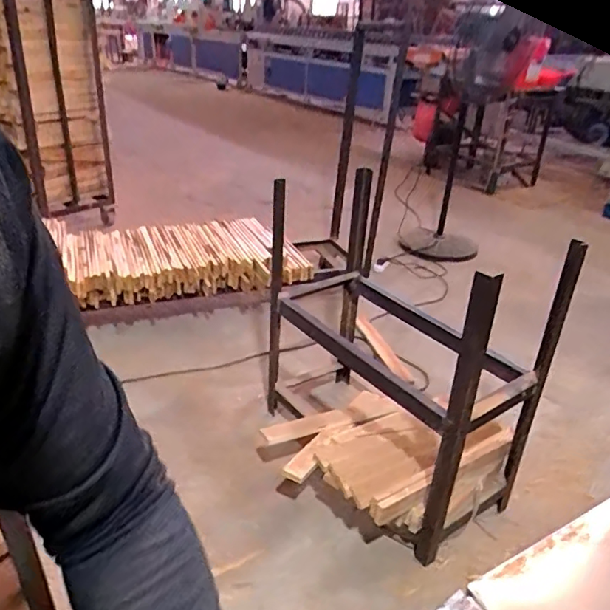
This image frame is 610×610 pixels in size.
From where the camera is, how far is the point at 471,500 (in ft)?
4.485

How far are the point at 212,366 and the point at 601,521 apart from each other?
1.656 m

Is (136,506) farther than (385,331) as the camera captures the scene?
No

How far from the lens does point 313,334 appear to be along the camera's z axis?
148.8cm

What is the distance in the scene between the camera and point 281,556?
136.9 centimetres

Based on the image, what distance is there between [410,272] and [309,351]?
3.514 ft

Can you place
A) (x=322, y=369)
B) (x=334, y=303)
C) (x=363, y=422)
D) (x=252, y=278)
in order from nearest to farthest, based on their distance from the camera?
(x=363, y=422) < (x=322, y=369) < (x=252, y=278) < (x=334, y=303)

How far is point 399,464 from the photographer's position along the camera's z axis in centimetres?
135.6

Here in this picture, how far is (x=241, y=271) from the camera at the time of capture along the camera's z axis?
2.211 meters

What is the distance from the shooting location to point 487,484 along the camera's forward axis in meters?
1.383

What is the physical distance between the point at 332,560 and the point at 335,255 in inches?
60.86

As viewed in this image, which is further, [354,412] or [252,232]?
[252,232]

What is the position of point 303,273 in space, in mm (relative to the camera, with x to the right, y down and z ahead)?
(-5, -134, 2290)

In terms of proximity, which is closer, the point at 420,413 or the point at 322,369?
the point at 420,413

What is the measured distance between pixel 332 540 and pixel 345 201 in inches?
73.79

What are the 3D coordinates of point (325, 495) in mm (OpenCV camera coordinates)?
(57, 536, 1506)

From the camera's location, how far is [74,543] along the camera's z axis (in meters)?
0.311

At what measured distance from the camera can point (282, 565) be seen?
1350 millimetres

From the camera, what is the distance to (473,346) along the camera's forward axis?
1274 mm

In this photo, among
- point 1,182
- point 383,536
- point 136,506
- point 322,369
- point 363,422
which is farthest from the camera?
point 322,369

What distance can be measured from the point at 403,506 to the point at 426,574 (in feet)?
0.831

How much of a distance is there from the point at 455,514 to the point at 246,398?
0.812m

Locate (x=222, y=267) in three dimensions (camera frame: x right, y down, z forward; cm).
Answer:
(-33.9, -15.3, 220.6)
